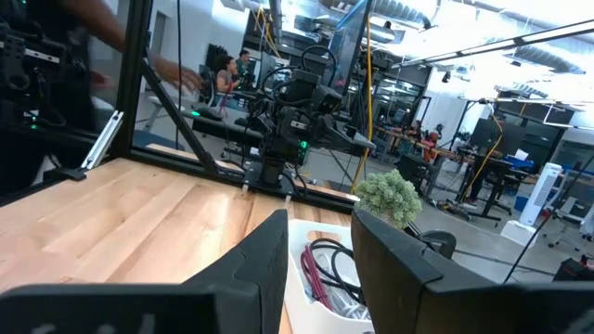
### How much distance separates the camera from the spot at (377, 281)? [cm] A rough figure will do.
About 8 centimetres.

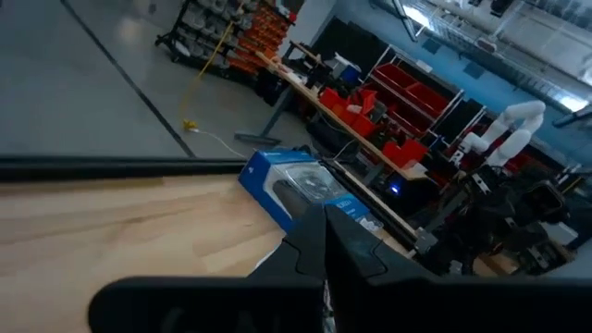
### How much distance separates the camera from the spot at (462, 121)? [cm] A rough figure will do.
About 389 centimetres.

